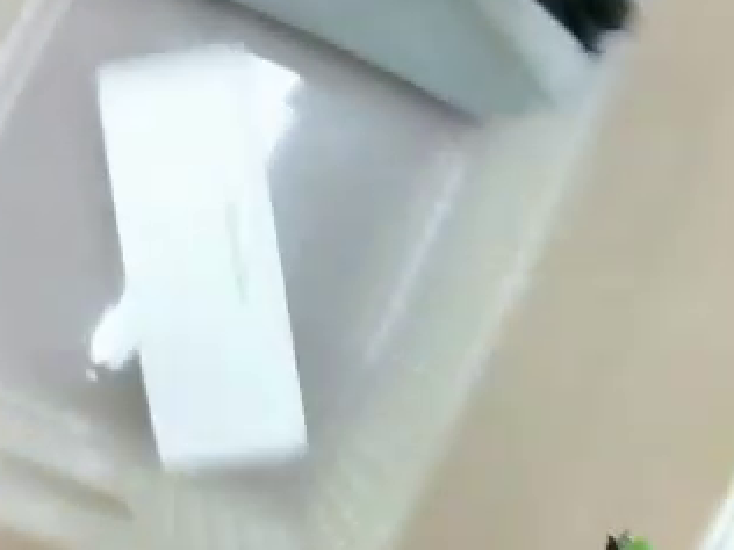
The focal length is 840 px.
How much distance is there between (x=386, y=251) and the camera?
13.20 inches

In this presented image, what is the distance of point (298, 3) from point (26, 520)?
0.198 m

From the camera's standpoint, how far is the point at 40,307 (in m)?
0.307

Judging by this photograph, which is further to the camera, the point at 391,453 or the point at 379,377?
the point at 379,377

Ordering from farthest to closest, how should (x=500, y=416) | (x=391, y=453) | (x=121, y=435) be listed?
(x=500, y=416) → (x=121, y=435) → (x=391, y=453)

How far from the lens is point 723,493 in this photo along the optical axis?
38.3 centimetres

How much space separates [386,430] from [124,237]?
0.403ft

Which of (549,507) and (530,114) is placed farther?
(549,507)

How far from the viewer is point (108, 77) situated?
0.308 meters

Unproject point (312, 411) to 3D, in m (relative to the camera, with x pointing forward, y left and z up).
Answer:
(0.333, 0.022, -0.055)

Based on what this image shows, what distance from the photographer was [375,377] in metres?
0.336

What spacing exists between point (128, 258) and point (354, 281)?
0.088 metres

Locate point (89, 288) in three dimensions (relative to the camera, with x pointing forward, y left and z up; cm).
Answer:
(31.1, 10.6, -0.5)

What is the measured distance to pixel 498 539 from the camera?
1.168ft

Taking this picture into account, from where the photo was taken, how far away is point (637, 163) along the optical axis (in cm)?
36.2

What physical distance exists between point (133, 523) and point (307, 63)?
7.26 inches

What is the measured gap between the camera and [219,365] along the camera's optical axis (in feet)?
1.060

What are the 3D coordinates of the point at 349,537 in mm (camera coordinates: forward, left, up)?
(275, 5, -88)

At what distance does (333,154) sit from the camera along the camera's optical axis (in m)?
0.329

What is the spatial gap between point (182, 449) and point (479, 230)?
0.466ft

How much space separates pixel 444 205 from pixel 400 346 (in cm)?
6.0

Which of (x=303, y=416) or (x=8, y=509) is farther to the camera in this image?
(x=303, y=416)

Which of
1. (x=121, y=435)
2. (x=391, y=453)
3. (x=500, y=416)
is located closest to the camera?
(x=391, y=453)
